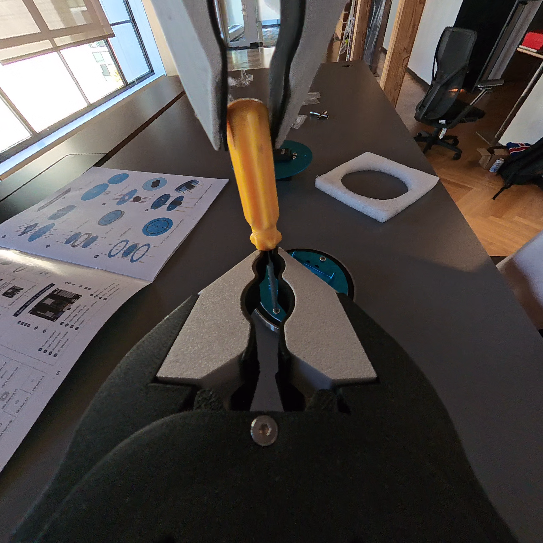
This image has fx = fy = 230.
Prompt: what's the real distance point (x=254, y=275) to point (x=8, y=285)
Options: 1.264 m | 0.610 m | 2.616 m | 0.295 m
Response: 0.295 m

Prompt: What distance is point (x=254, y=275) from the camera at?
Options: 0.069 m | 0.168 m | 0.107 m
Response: 0.107 m

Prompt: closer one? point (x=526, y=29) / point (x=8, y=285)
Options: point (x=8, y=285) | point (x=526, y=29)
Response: point (x=8, y=285)

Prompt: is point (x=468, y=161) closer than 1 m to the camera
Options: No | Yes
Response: No

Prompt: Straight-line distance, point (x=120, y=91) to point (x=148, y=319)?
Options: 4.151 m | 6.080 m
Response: 6.080 m

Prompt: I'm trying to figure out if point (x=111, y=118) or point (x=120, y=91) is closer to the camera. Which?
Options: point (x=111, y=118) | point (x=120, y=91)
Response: point (x=111, y=118)

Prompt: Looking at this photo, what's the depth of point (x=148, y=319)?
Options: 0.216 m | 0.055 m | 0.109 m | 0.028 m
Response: 0.216 m

